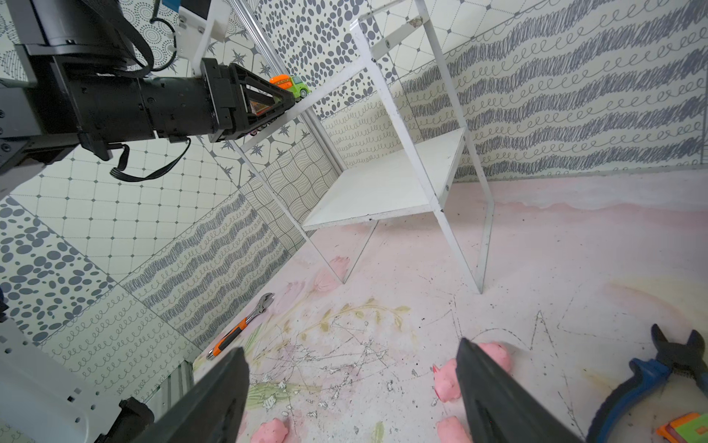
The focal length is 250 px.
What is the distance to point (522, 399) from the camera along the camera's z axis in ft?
0.217

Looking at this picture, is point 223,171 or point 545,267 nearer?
point 545,267

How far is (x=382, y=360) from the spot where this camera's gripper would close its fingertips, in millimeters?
317

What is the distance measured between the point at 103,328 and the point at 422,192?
0.778 meters

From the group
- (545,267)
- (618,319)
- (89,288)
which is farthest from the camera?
(89,288)

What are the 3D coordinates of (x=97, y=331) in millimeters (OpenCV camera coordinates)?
(-592, 251, 579)

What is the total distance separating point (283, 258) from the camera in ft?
2.773

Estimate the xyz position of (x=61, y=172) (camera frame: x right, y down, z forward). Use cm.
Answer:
(-62.8, -8.9, 53.6)

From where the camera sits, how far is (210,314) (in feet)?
2.352

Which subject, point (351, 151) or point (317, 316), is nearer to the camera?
point (317, 316)

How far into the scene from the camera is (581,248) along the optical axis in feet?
1.100

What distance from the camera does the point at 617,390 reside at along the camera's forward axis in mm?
213

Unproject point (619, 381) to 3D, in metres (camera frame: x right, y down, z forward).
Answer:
(0.250, 0.142, 0.229)

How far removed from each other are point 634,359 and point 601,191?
263 millimetres

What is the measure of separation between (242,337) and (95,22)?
597mm

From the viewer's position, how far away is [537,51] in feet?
1.262

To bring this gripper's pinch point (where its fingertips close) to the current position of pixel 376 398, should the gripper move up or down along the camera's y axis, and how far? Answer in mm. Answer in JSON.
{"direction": "down", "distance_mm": 179}

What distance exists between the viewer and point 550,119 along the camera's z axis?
428 mm

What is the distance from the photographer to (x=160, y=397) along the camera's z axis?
0.609m

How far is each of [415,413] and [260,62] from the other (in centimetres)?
90.6

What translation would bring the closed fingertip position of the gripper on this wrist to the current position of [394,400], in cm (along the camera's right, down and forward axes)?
(5.6, 17.2, 22.6)

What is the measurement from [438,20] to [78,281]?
91.1 cm

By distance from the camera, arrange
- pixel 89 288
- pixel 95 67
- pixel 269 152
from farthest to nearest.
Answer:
1. pixel 269 152
2. pixel 89 288
3. pixel 95 67

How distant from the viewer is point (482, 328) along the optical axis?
329 millimetres

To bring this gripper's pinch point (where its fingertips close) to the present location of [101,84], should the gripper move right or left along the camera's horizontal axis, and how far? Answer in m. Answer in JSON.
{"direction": "left", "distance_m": 0.225}

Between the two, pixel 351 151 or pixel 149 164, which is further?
pixel 351 151

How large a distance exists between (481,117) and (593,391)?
436 mm
